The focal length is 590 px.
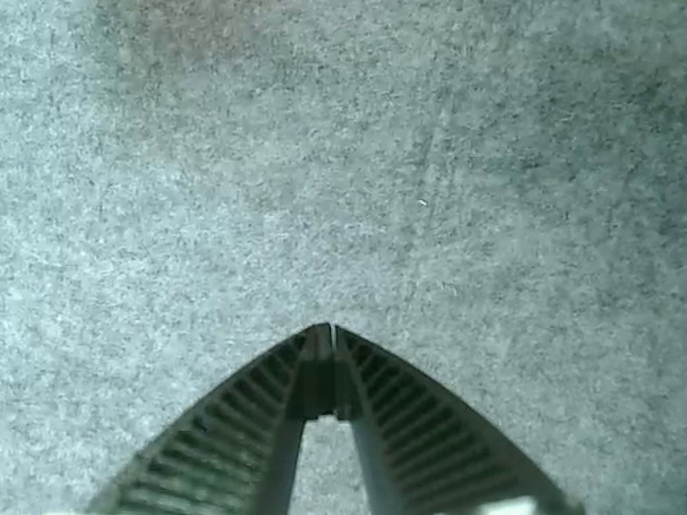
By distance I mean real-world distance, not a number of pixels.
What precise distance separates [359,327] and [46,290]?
0.493 ft

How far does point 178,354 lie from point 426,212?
133 mm

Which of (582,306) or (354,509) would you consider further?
(354,509)

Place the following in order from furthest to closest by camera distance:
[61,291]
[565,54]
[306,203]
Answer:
[61,291] → [306,203] → [565,54]

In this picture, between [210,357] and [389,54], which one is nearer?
[389,54]

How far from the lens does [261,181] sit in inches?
10.36

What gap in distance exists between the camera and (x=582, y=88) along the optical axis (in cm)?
23.3

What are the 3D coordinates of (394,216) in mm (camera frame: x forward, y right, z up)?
(255, 22, 18)

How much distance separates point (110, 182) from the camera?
0.906 feet

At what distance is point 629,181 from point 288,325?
15.7cm

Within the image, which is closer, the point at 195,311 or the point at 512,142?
the point at 512,142

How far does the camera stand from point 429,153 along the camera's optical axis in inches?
9.77

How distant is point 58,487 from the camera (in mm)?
304

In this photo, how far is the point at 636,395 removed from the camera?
9.74 inches

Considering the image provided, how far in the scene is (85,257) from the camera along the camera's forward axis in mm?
284

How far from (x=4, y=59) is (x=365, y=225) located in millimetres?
182

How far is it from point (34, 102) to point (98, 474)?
0.180m

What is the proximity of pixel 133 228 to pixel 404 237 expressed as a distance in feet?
0.408

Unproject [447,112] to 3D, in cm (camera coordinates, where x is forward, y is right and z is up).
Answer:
(24.4, 4.3, 6.0)

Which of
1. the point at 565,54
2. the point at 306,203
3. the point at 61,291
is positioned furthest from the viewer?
the point at 61,291

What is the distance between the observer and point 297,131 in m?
0.257

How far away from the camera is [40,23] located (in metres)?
0.271

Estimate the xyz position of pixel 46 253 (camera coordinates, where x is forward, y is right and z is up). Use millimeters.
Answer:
(287, -139, 2)
